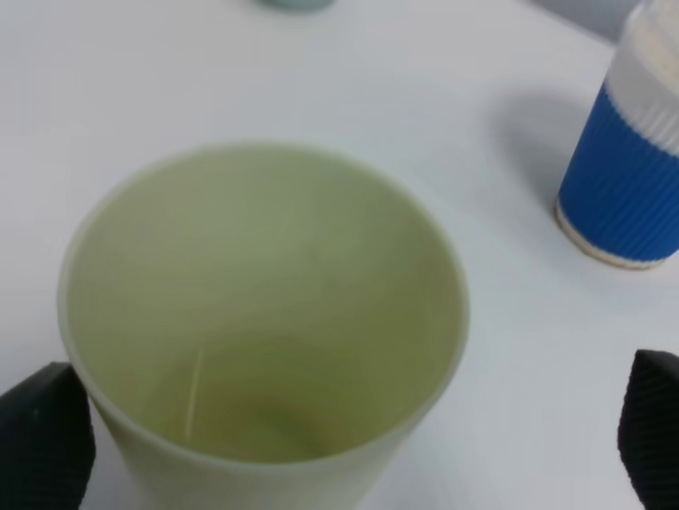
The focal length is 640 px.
Robot self-check: advance 11 centimeters in gripper direction; still short of the pale green cup at pixel (262, 302)? (Y/N)
N
So is the blue-sleeved cup at pixel (619, 196) left of the fingers, or right of them?
Right
Is the pale green cup at pixel (262, 302) to the gripper's left or to its right?
Left
Project the fingertip-to-blue-sleeved cup at pixel (619, 196) vector onto the approach axis: how long is it?
14.3 centimeters
